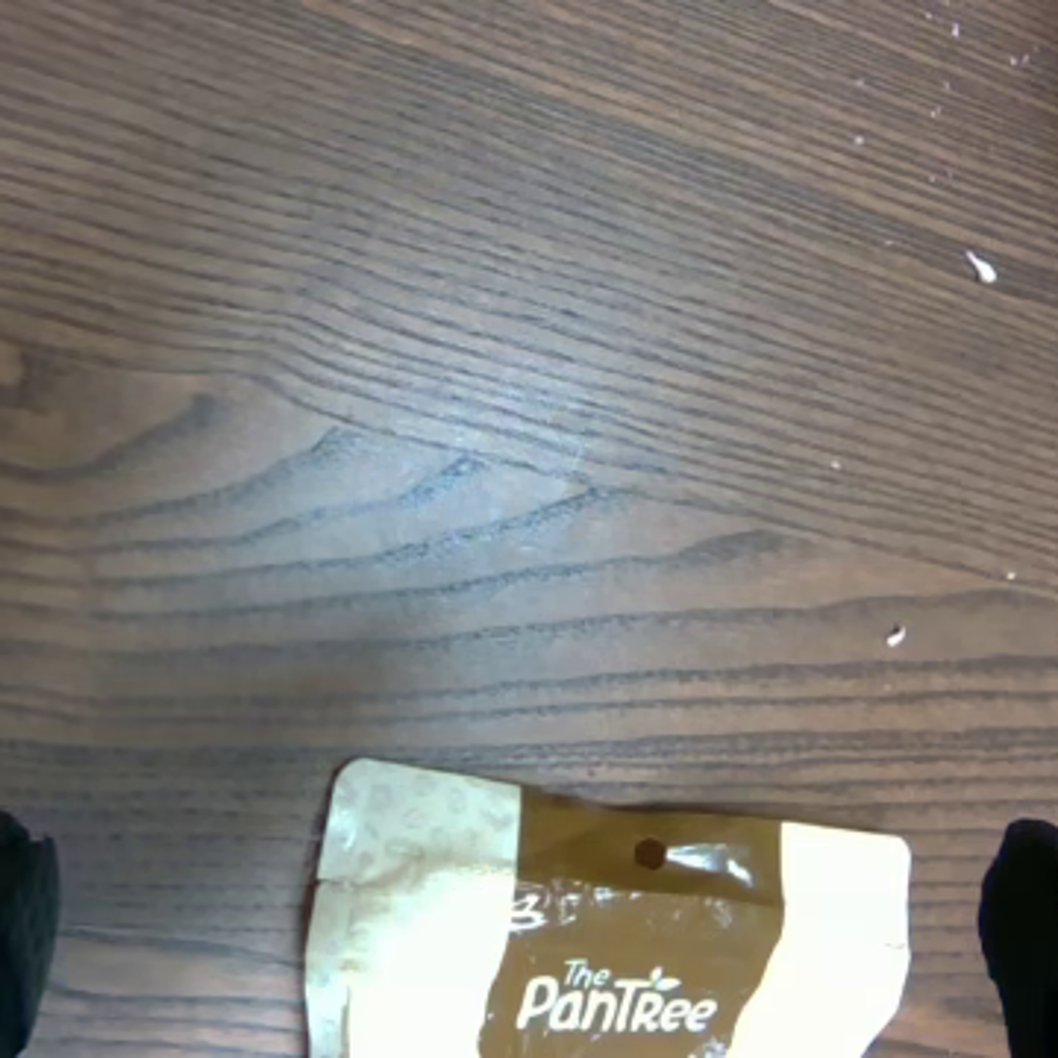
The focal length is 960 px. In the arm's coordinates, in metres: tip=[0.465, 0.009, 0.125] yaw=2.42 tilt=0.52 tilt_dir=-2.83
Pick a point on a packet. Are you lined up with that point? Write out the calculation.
Packet: at (539, 924)
Going straight down, the gripper lands at: (329, 671)
Offset right in the image ≈ 0.045 m
Offset up in the image ≈ -0.055 m
Image right, in the arm's axes = (cos(yaw), sin(yaw)) = (cos(2.42), sin(2.42)) = (-0.751, 0.661)
Image up, in the arm's axes = (-sin(yaw), cos(yaw)) = (-0.661, -0.751)
Move = offset right × image right + offset up × image up = 0.045 × (-0.751, 0.661) + (-0.055) × (-0.661, -0.751) = (0.003, 0.071) m
New position = tip + move = (0.465, 0.009) + (0.003, 0.071) = (0.468, 0.080) m
Length of the move = √(0.003² + 0.071²) = 0.071 m
Lined up (within 0.02 m)? 0.071 ≥ 0.02, so no
